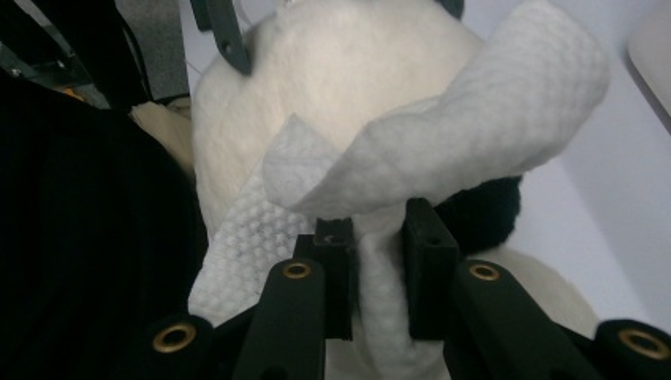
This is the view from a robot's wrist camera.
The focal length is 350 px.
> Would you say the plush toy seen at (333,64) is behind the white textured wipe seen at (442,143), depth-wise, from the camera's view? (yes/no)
Yes
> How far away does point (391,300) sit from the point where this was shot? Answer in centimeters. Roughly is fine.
8 centimeters
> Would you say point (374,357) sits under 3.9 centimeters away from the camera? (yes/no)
No
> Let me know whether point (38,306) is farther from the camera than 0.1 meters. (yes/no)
Yes
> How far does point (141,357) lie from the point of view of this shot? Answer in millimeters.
50 millimeters
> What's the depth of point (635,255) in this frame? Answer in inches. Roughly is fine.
8 inches
